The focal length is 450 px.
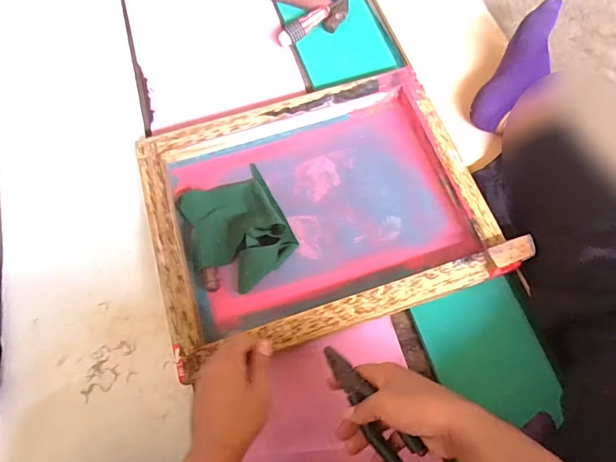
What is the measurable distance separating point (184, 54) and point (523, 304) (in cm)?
68.6

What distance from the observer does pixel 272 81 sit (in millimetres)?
782

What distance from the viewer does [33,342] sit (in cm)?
61.3

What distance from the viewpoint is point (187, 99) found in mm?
763

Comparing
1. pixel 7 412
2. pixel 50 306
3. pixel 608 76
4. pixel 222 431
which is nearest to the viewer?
pixel 222 431

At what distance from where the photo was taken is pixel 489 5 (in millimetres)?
840

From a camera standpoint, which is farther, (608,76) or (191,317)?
(608,76)

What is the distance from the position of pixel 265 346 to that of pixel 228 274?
15.2cm

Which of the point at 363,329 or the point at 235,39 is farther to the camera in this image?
the point at 235,39

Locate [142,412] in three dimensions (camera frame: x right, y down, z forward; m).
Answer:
(-0.211, 0.232, 0.582)

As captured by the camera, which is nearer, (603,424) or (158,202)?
(603,424)

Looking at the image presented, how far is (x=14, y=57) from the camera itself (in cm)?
77.2

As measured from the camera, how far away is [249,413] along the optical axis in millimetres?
457

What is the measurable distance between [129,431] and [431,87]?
2.286 feet

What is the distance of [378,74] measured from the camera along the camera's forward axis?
74.0 cm

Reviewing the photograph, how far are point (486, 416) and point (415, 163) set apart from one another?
41.7 cm

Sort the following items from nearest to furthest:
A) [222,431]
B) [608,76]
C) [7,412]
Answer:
[222,431]
[7,412]
[608,76]

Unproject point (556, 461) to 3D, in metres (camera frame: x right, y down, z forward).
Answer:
(0.200, 0.185, 0.356)

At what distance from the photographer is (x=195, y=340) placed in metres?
0.586

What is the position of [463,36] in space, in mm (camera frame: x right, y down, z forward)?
(282, -353, 793)

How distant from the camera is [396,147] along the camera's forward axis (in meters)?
0.722

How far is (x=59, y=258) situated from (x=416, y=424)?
544 millimetres

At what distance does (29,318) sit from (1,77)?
1.389 feet
